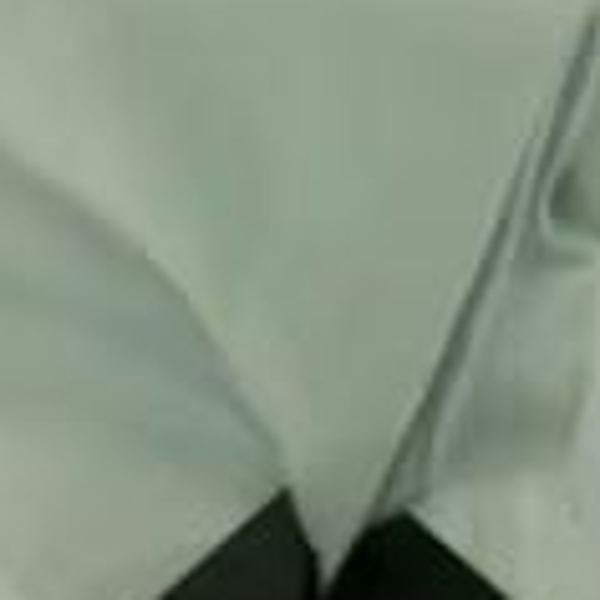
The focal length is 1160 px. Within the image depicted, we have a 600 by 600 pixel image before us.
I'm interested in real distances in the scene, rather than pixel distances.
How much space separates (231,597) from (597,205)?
0.116m

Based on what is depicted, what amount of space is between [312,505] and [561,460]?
3.23 inches

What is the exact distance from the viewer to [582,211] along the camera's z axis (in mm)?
224

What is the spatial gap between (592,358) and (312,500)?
78 millimetres

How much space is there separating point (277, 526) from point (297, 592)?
0.065 feet

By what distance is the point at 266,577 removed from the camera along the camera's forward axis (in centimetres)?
15.0

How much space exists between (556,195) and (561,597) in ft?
0.303

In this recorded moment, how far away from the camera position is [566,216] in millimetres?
225

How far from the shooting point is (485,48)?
0.718 ft

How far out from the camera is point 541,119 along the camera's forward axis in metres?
0.219

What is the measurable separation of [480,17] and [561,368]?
0.073 m

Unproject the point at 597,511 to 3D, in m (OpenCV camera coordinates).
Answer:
(0.063, 0.045, 0.247)

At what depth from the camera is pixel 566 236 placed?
22.7 cm

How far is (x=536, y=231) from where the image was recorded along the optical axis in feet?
0.746

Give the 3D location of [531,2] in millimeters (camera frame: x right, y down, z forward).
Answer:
(43, -55, 213)

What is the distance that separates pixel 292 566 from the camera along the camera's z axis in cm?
15.4

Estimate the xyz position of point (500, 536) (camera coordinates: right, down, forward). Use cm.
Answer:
(4.4, 5.1, 25.3)

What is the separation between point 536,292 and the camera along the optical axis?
9.14 inches
